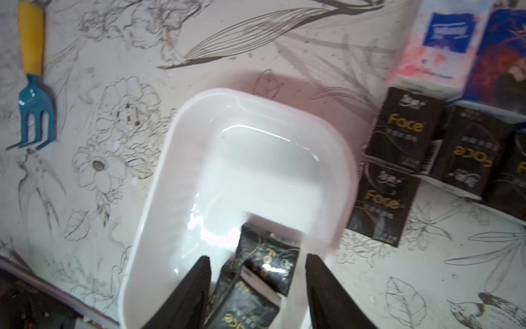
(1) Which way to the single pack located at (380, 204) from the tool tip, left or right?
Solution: right
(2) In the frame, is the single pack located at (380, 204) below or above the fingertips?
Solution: above
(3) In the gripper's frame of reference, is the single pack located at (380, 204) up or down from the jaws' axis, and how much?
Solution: down 2.1cm
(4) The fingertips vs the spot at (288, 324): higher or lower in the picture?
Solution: higher
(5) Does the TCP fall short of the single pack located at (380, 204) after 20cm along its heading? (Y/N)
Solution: N
